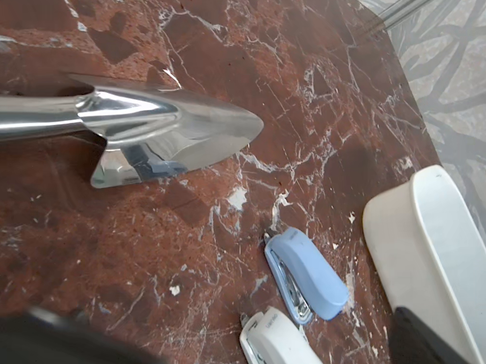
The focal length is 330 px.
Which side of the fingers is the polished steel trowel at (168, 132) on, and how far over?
Approximately 4.0 cm left.
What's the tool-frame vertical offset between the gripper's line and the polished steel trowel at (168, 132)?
0.4 cm up in the tool frame.
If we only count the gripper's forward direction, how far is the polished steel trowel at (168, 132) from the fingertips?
About 11.6 cm along the axis.
